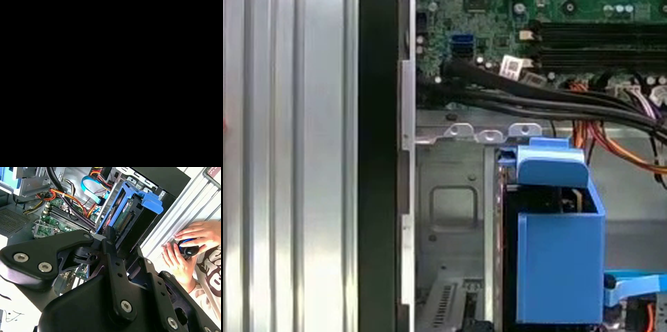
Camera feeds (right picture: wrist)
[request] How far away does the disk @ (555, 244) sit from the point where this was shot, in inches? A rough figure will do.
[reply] 5 in, roughly.
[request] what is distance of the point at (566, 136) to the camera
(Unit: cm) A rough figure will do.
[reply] I'd estimate 37 cm.
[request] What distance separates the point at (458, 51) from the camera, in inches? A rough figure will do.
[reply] 16 in or so.
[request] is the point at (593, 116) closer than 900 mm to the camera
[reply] Yes.
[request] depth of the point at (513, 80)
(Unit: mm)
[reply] It's roughly 348 mm from the lens.
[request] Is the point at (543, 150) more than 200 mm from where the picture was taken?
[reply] No.
